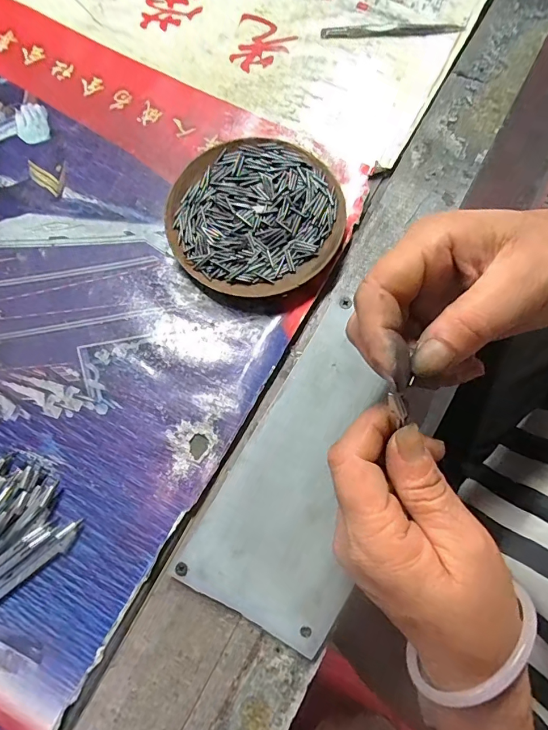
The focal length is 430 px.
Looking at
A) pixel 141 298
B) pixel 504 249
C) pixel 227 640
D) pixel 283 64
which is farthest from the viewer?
pixel 283 64

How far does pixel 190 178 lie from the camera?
0.988ft

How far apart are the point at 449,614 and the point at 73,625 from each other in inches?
8.20

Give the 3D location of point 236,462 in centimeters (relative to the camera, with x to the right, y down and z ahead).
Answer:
(-2.3, 6.0, 26.5)

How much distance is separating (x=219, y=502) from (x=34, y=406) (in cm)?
13.7

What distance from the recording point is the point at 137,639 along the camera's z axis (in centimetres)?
25.0

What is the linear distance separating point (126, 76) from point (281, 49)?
123 millimetres

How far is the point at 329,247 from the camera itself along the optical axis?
0.28 meters

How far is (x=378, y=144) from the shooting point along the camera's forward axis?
1.025 feet

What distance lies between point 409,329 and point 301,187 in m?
0.14

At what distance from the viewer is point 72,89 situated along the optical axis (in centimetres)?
33.4

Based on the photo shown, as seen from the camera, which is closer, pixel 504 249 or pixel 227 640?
pixel 504 249

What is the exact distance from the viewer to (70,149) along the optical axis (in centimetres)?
32.4

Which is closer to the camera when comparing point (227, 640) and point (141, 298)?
point (227, 640)

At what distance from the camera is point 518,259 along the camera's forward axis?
0.578ft

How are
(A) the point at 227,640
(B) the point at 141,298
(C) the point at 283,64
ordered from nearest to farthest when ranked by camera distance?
(A) the point at 227,640 → (B) the point at 141,298 → (C) the point at 283,64

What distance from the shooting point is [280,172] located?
30.3 cm

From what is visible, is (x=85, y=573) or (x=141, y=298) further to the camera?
(x=141, y=298)

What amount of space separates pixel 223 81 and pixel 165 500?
309 mm

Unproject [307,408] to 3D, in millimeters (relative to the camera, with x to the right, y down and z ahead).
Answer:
(21, 27, 270)

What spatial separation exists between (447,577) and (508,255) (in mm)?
134

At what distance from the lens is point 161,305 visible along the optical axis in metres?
0.29

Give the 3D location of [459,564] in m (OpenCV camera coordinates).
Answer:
(0.075, 0.081, 0.175)
